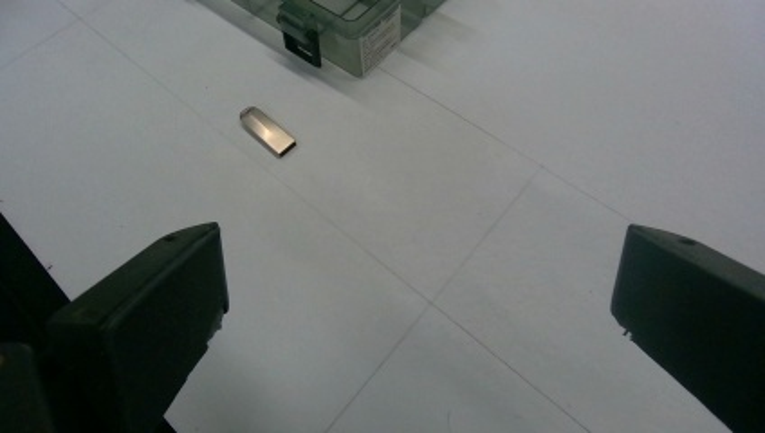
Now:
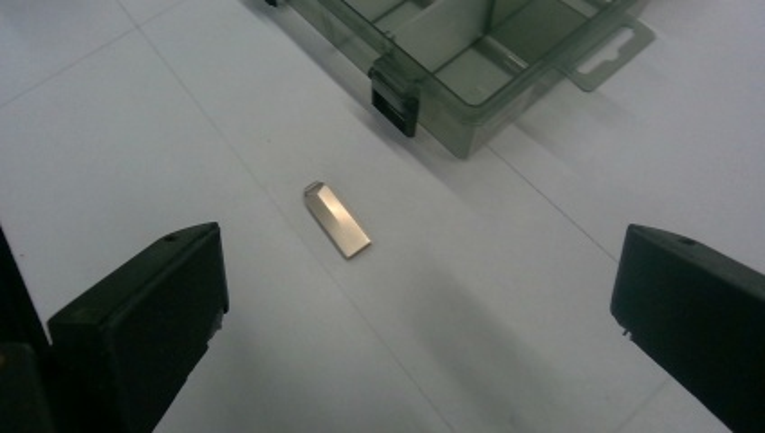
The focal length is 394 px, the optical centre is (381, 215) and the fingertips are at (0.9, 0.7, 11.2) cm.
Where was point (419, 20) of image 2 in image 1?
out of view
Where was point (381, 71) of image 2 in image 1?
[285, 12]
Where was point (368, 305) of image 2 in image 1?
[299, 184]
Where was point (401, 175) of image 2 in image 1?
[315, 95]
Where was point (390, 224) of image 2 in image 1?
[310, 128]
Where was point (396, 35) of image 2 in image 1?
out of view
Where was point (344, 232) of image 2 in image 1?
[274, 137]
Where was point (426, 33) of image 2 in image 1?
out of view
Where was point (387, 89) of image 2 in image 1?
[292, 28]
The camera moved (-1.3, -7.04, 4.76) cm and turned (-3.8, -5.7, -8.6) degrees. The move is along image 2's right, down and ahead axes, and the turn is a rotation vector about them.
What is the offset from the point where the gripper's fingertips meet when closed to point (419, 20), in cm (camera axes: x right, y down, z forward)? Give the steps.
Match in image 1: out of view, so can't triangulate
Depth ≈ 15.9 cm
Right of the camera = (x - centre x) · depth / focal length = (419 - 381) · 15.9 / 394 = 1.5 cm
Down from the camera = (y - centre y) · depth / focal length = (20 - 215) · 15.9 / 394 = -7.9 cm
Offset = (right, down, depth) - fingertips = (1.5, -7.9, 15.9) - (0.9, 0.7, 11.2) = (0.6, -8.6, 4.7) cm
Between the fingers? no
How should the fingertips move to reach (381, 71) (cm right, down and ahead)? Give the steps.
Match in image 1: (285, 12)
Lens distortion: small
With the camera's turn undone = (285, 12) rotated by (3.8, 5.7, 8.6) degrees = (357, -28)
Disparity in y = -28 - 71 = -99 px
Pixels from centre = -28 - 215 = -243 px
Depth = (focal length · move down - pixels from centre · move ahead) / disparity = (394 · (-7.04) - (-243) · 4.76) / (-99) = (-2773.76 - (-1156.68)) / (-99) = -1617.08 / (-99) = 16.3 cm
Right of the camera = (x - centre x) · depth / focal length = (381 - 381) · 16.3 / 394 = 0.0 cm
Down from the camera = (y - centre y) · depth / focal length = (71 - 215) · 16.3 / 394 = -6.0 cm
Offset = (right, down, depth) - fingertips = (0.0, -6.0, 16.3) - (0.9, 0.7, 11.2) = (-0.9, -6.7, 5.1) cm
Between the fingers? no
